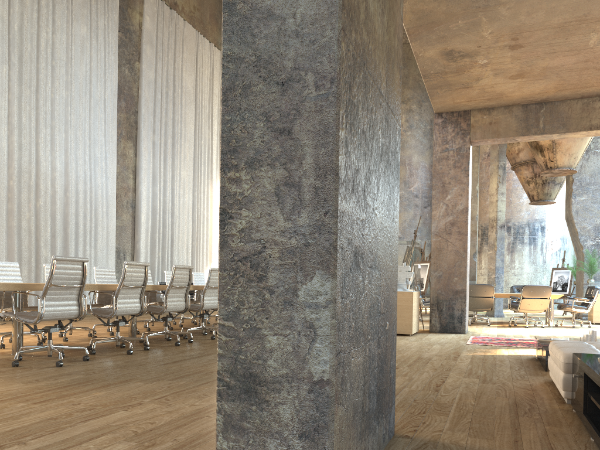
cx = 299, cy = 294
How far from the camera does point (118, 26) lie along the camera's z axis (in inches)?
512

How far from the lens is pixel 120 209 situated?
13.2m

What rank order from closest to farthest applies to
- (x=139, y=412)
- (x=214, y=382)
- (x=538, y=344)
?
(x=139, y=412) < (x=214, y=382) < (x=538, y=344)

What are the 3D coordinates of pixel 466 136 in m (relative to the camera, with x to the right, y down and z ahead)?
(2.86, -2.72, 8.86)

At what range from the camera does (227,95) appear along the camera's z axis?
1.83 meters

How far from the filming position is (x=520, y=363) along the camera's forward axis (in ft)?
17.9

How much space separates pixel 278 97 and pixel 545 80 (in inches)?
286

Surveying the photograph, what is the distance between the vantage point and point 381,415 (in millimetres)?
2424

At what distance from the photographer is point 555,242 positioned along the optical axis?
827 inches

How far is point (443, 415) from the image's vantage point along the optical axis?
317 centimetres

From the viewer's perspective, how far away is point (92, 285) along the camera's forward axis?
5.43 m

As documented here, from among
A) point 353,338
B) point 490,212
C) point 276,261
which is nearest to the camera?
point 276,261

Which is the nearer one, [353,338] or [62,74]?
[353,338]

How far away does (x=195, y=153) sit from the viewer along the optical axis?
52.8ft

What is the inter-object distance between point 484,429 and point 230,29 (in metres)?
2.36

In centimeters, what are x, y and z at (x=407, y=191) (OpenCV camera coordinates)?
(477, -456, 2286)

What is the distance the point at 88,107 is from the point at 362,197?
467 inches

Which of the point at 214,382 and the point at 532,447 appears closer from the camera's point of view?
the point at 532,447

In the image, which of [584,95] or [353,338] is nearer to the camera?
[353,338]

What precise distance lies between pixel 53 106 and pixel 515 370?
10.6m

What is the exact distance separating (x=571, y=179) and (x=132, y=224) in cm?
1206

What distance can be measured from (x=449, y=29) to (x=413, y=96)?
17.9m

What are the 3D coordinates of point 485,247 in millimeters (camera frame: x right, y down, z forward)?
(7765, -1971, 21560)
